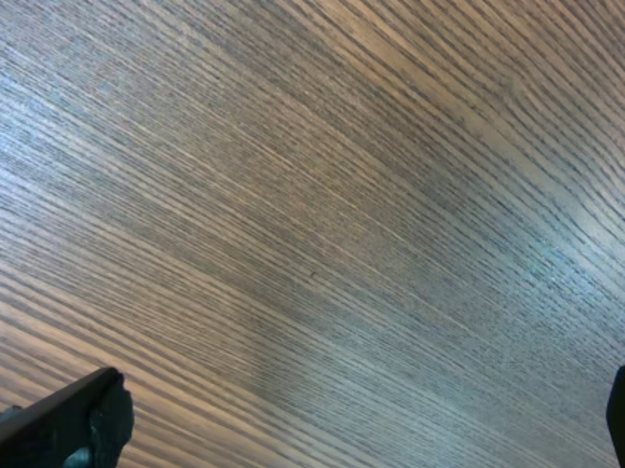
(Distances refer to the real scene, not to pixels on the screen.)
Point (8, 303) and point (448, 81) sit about 16 centimetres from each other.
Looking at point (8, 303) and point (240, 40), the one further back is point (8, 303).
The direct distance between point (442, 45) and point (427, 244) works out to 6 centimetres.
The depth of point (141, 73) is 14 centimetres.
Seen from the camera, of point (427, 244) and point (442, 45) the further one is point (427, 244).
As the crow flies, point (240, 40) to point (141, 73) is 3 centimetres.
